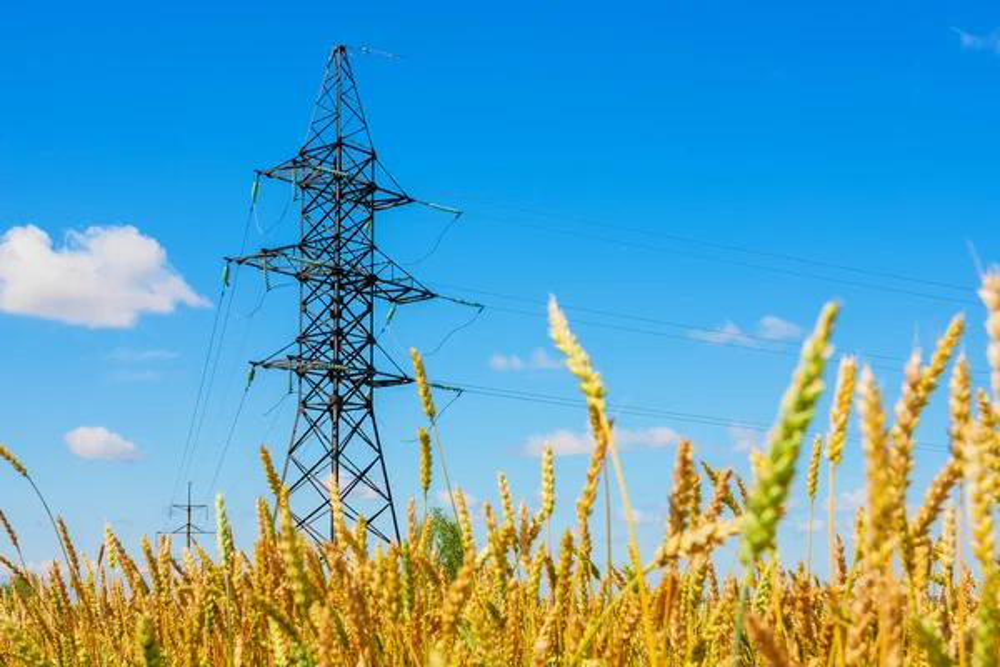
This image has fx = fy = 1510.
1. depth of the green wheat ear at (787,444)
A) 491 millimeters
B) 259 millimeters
A
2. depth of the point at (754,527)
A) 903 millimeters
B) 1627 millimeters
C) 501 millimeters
C
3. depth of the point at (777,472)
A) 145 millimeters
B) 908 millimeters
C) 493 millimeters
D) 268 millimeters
C
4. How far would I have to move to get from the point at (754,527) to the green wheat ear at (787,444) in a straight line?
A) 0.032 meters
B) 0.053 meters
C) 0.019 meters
A
